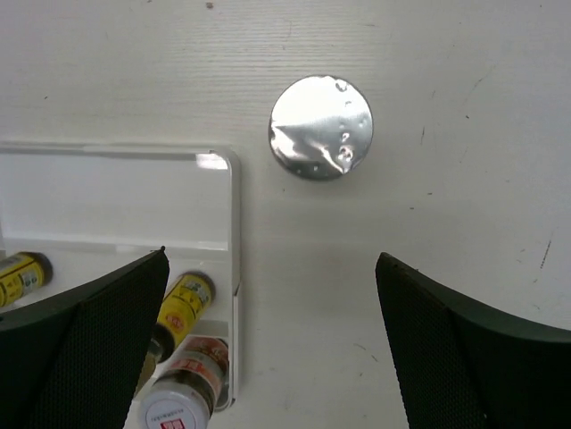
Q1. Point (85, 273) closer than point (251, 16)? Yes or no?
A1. no

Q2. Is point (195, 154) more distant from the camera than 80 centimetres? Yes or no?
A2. no

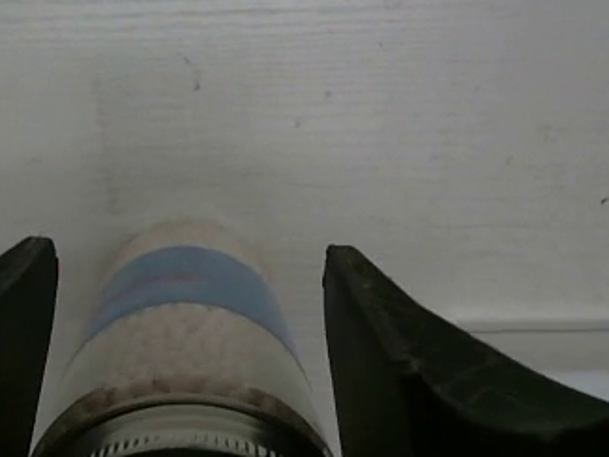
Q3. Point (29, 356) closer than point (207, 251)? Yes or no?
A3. yes

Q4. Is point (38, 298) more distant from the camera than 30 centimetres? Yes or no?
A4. no

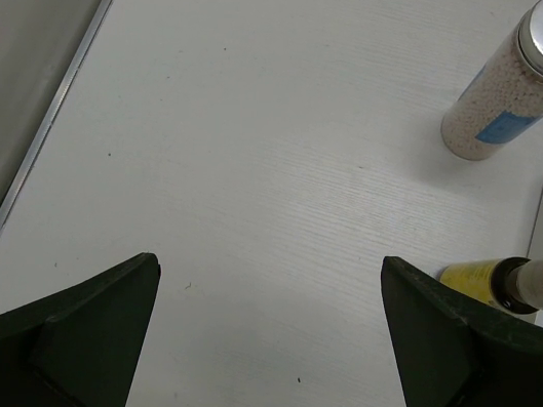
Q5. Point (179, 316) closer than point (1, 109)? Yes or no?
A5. yes

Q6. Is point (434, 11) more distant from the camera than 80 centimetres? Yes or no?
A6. no

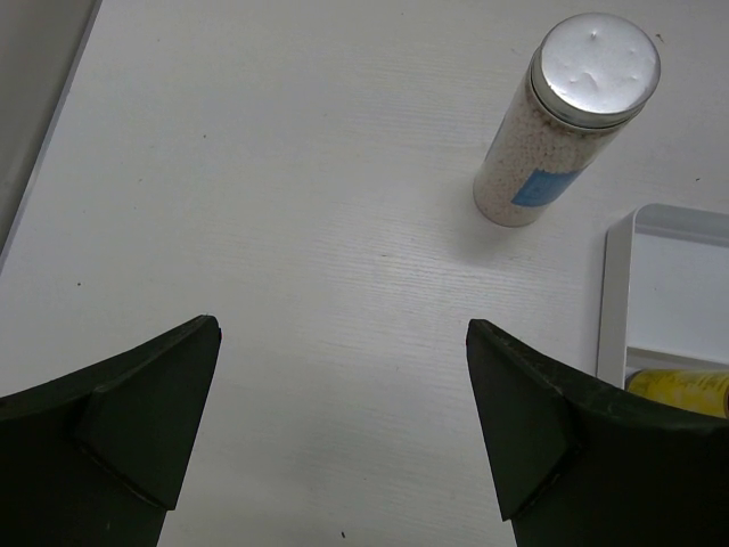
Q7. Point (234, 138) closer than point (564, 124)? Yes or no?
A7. no

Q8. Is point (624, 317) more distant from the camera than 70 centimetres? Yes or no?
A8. no

